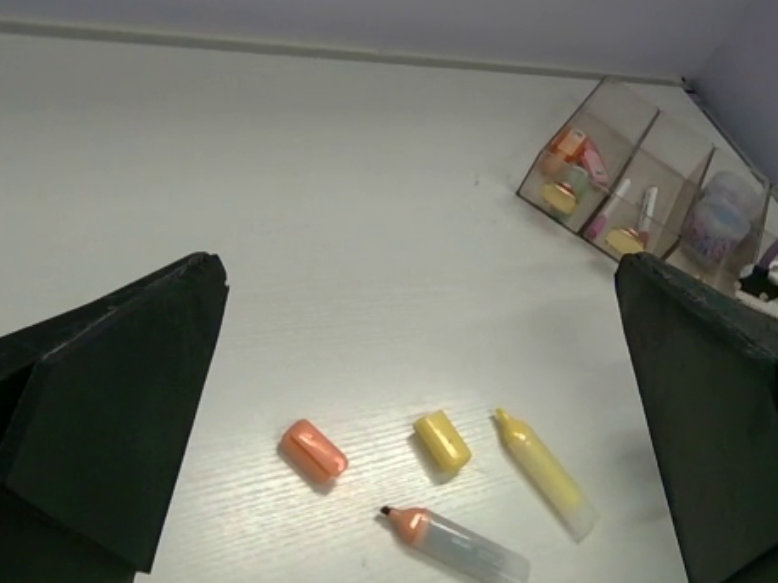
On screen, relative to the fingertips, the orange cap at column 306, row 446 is lower.
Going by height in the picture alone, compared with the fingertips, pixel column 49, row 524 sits lower.
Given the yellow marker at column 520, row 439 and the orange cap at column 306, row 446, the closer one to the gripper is the orange cap.
